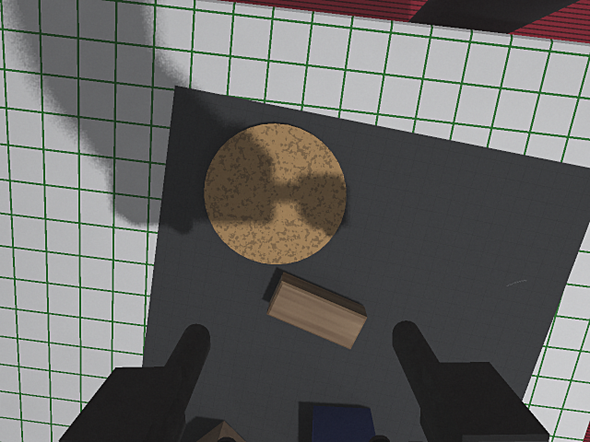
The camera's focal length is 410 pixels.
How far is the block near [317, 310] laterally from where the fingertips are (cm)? It comes to 1.1 centimetres right.
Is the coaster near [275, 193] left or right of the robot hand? Easy: left.
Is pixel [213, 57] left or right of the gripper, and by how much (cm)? Maybe 5.2 centimetres left.
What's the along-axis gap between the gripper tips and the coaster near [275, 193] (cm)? About 10.3 centimetres.
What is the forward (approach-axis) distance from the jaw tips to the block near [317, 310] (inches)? Estimated 3.5 inches.
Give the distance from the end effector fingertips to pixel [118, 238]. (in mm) I'd put it at 166 millimetres.
